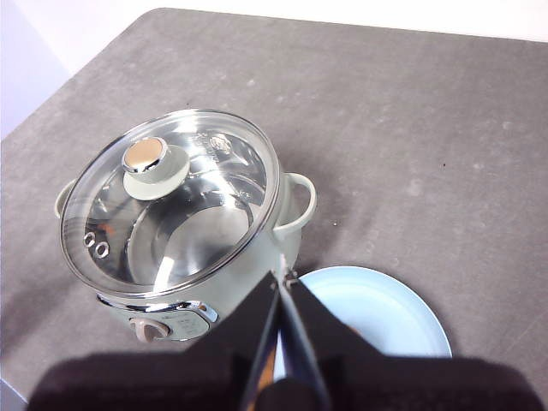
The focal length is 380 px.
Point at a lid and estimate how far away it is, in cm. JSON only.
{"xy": [134, 211], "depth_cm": 48.6}
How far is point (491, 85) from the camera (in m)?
0.582
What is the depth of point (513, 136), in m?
0.521
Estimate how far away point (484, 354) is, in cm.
38.3
